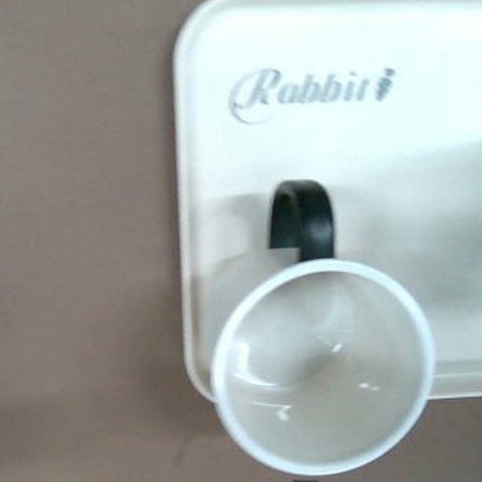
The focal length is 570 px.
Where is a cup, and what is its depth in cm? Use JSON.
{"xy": [324, 366], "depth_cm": 33.0}
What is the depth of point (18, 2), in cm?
28.5
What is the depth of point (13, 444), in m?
0.334
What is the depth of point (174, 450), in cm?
34.0
